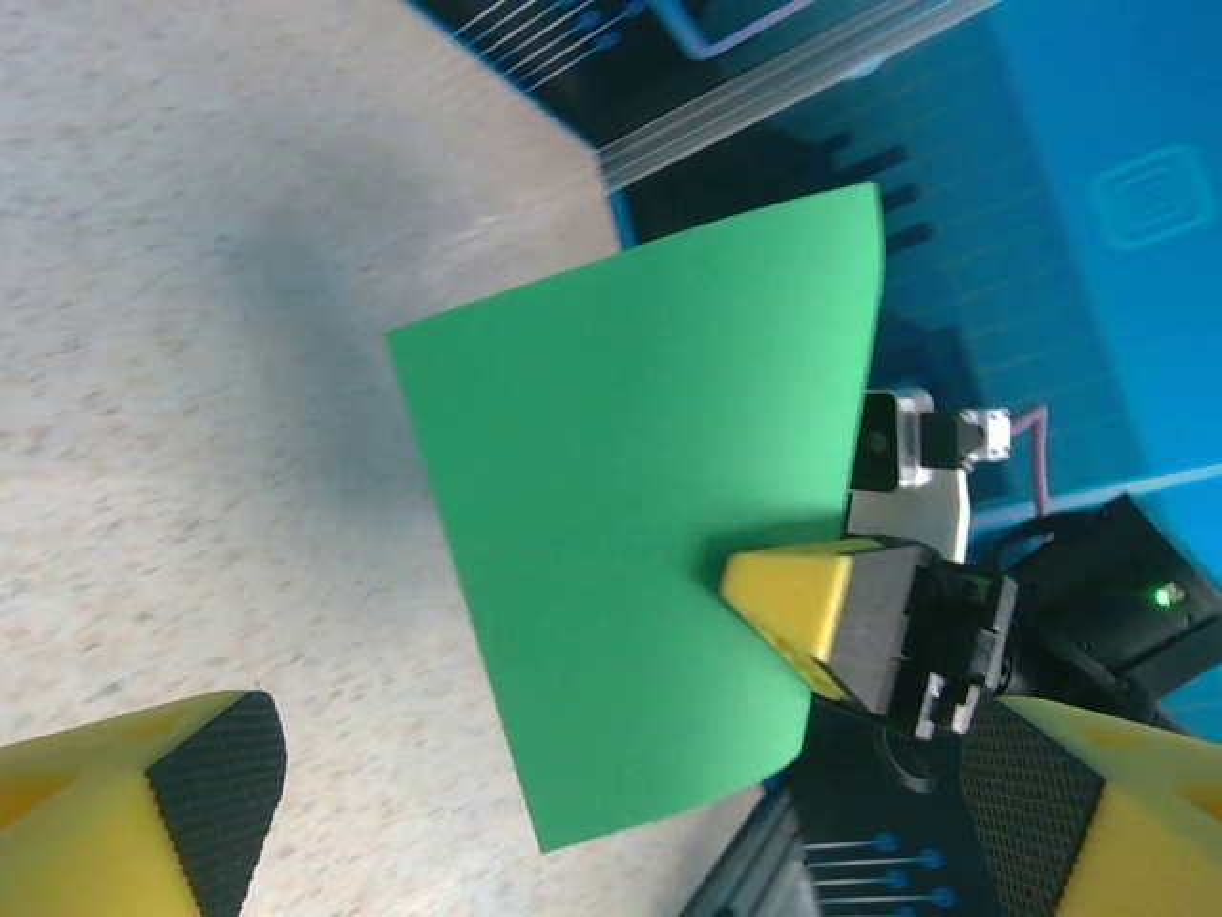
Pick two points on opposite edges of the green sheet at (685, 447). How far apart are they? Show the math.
Actual span ≈ 18.2 cm
Opposite edges: (627, 253), (782, 767)
Span in the image = √((782 - 627)² + (767 - 253)²) = 537 px
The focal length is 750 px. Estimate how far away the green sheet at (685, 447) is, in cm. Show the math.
Distance from the camera = focal length × actual span / span in the image = 750 × 18.2 / 537 = 25.4 cm
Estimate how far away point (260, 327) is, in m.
0.35
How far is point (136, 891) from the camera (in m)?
0.07
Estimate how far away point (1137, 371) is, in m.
0.66
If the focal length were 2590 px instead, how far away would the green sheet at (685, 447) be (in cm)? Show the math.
Distance from the camera = focal length × actual span / span in the image = 2590 × 18.2 / 537 = 87.8 cm
